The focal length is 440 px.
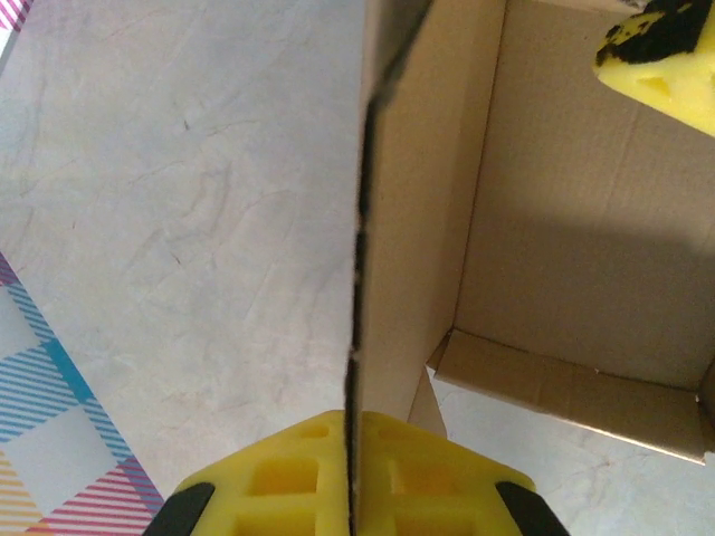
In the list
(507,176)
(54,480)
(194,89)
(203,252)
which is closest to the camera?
(507,176)

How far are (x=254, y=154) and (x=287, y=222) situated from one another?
0.184 ft

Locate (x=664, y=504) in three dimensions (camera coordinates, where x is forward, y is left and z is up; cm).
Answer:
(26.2, -18.8, -14.1)

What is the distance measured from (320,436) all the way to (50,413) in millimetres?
556

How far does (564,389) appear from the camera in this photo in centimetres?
23.8

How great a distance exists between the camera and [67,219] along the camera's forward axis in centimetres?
43.4

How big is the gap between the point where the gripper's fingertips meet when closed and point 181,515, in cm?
4.3

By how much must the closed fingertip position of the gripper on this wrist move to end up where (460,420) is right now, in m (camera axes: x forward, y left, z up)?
(0.213, -0.076, -0.070)

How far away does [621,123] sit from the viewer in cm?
19.8

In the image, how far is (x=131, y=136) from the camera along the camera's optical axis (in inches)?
14.63

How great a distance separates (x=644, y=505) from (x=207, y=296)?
0.346 meters

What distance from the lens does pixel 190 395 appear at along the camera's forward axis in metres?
0.418

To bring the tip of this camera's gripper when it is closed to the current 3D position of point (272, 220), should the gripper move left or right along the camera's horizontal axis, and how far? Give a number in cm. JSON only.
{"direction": "left", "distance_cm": 6.1}

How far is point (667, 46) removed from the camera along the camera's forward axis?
0.253 ft

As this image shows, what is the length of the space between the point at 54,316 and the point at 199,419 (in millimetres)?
215

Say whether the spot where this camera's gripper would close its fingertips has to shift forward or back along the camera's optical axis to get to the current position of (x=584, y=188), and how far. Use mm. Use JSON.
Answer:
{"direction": "forward", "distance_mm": 123}

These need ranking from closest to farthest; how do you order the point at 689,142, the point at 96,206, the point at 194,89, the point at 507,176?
the point at 689,142 → the point at 507,176 → the point at 194,89 → the point at 96,206

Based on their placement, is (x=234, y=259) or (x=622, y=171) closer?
(x=622, y=171)

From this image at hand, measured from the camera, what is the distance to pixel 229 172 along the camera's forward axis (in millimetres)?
338

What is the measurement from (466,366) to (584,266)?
8.5 centimetres

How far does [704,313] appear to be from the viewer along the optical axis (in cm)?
20.9

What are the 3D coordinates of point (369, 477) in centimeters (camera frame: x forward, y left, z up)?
(6.5, -0.3, -3.1)

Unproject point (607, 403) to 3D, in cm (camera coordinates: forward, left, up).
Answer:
(22.8, -13.4, -7.0)

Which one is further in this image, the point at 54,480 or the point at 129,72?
the point at 54,480

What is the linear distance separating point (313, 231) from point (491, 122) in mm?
147

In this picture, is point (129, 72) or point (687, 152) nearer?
point (687, 152)

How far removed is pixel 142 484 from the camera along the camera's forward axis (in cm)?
52.8
